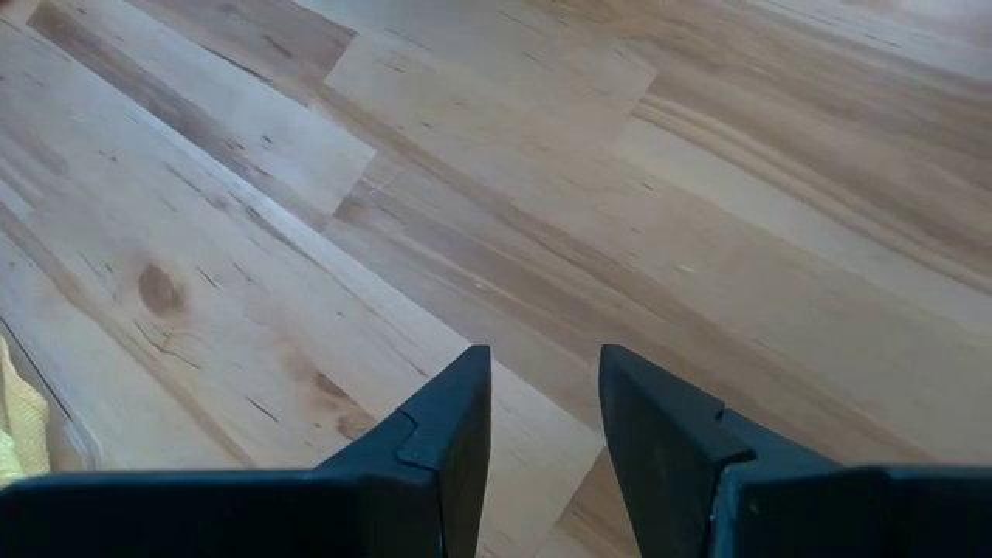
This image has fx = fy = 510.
### Lateral shift needed to align the end effector with the yellow microfiber towel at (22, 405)? A rough figure will do.
23 cm to the left

### Need the vertical delta between the gripper's pointing axis and the yellow microfiber towel in tool coordinates. A rough figure will do.
8 cm down

### Along the direction of approach, how far does the yellow microfiber towel lie ahead of the tips? A rough figure will do.
10 cm

